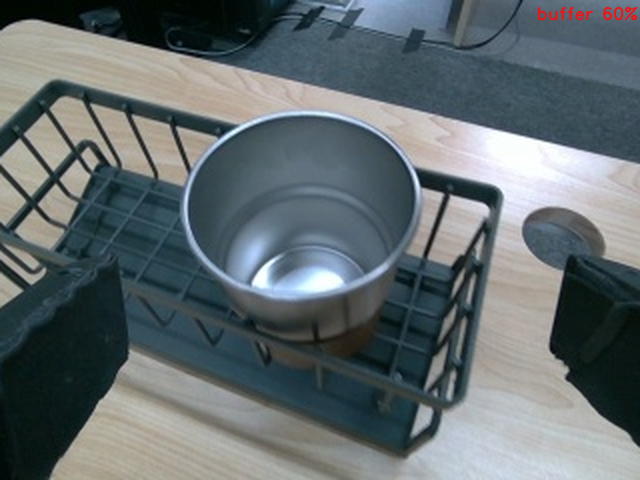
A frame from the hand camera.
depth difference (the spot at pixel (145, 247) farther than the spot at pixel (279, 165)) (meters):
0.07
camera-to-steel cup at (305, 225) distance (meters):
0.20
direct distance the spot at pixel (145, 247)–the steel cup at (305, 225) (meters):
0.11
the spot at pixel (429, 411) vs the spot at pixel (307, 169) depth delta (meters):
0.05
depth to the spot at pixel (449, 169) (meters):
0.32
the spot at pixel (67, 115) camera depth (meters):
0.36
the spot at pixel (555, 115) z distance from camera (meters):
1.29
